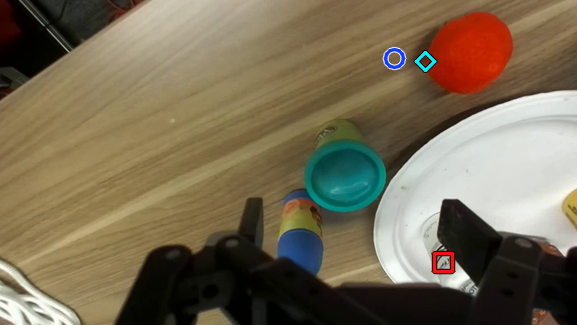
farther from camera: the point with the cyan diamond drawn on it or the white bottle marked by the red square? The white bottle marked by the red square.
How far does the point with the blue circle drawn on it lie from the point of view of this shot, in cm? 22.4 cm.
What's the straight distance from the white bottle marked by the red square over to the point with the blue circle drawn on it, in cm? 15.3 cm.
